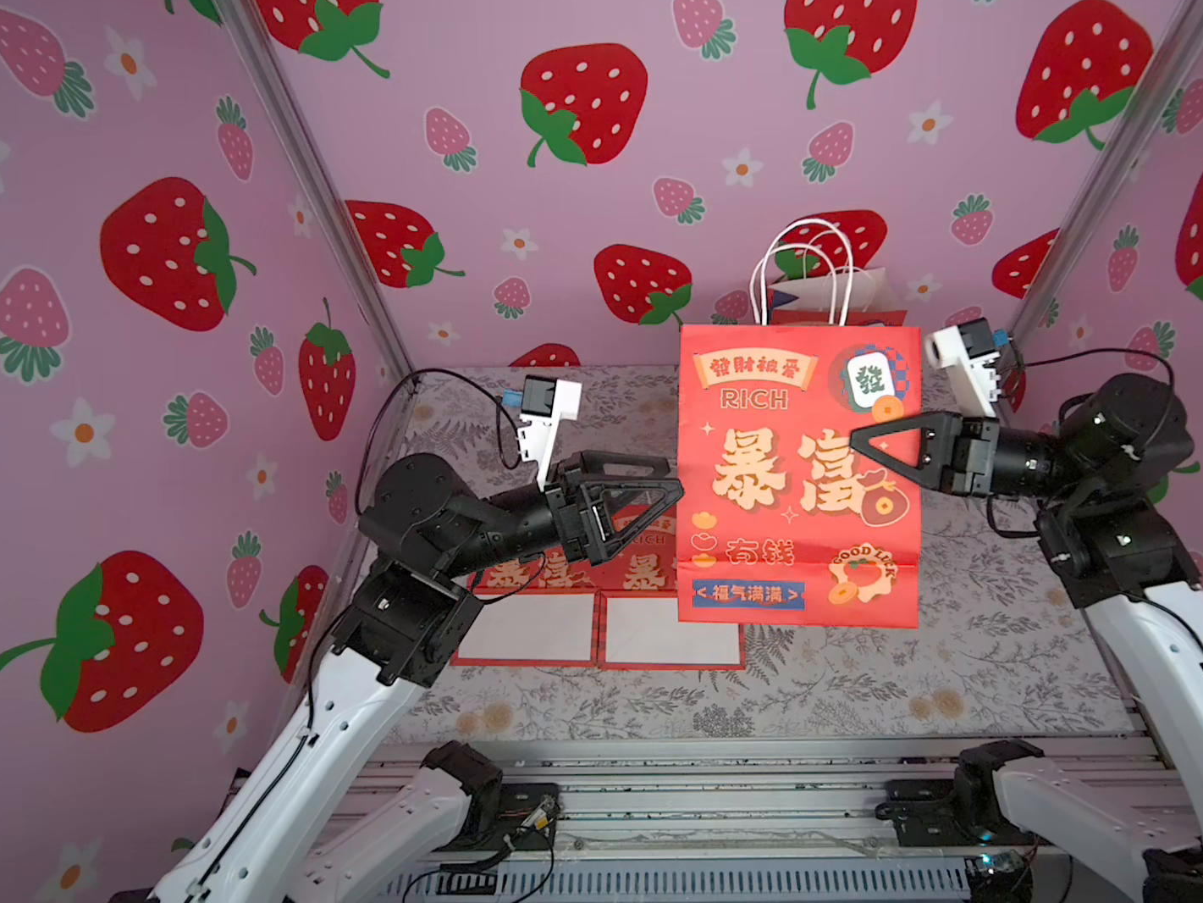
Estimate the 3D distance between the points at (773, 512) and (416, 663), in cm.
30.6
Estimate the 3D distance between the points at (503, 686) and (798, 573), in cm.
51.7
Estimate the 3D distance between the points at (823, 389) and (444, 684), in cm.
67.2
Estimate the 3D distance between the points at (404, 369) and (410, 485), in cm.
88.9
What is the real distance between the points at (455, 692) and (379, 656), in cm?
46.3
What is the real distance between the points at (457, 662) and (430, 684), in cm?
42.5
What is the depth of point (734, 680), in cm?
86.3
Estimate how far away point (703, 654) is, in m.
0.875
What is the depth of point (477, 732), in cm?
82.3
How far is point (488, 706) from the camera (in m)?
0.841
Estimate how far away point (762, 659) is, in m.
0.881
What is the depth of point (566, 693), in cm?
85.4
